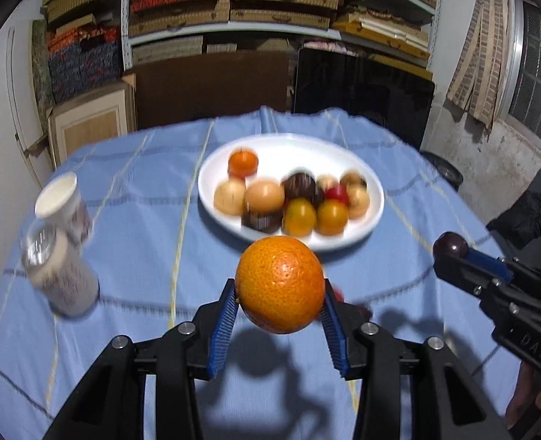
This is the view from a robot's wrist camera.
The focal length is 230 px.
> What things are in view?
Fruit, plate, table, two pale containers, chair, gripper
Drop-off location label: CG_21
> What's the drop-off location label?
The drop-off location label is CG_21.
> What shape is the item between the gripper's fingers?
Round, like a ball
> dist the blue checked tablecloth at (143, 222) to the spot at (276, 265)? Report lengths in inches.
approximately 9.8 inches
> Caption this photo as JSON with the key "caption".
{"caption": "A robot gripper holds an orange fruit above a table with a plate of mixed fruit."}
